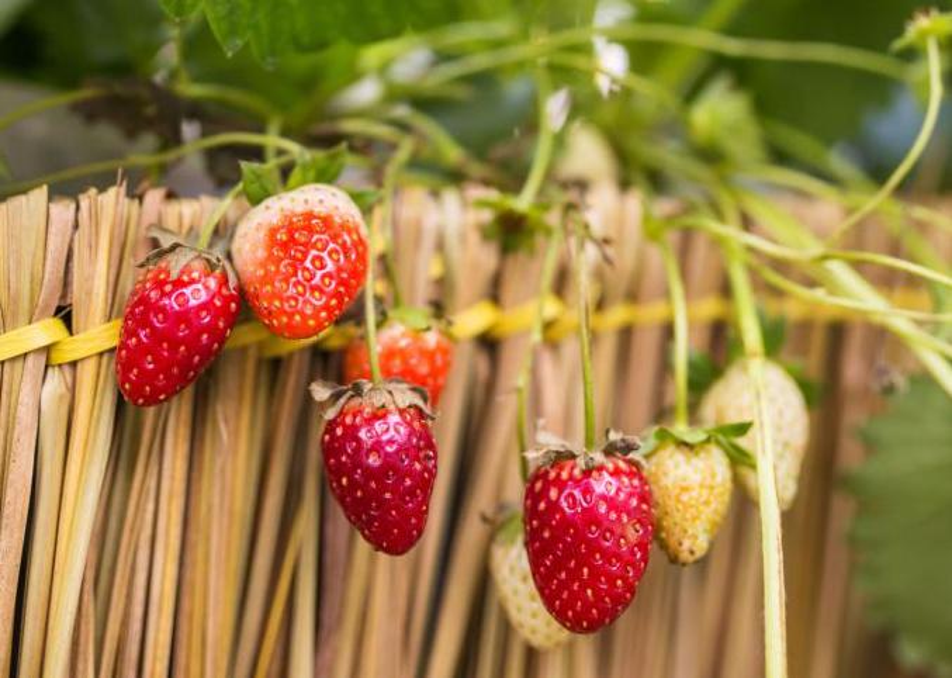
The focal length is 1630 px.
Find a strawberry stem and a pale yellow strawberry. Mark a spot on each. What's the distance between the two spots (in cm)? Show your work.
Strawberry stem: pixel (530, 348), depth ~ 36.8 cm
Pale yellow strawberry: pixel (779, 415), depth ~ 38.1 cm
Gap across the image ~ 6.1 cm
Depth gap = 38.1 - 36.8 = 1.3 cm
Total distance = sqrt(gap across the image**2 + depth gap**2) = sqrt(6.1**2 + 1.3**2) = 6.2 cm
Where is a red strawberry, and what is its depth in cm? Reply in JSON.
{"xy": [588, 532], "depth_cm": 33.7}
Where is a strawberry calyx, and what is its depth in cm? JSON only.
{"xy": [370, 395], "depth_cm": 33.9}
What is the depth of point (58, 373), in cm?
34.8
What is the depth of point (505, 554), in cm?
37.5
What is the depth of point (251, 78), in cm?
49.8
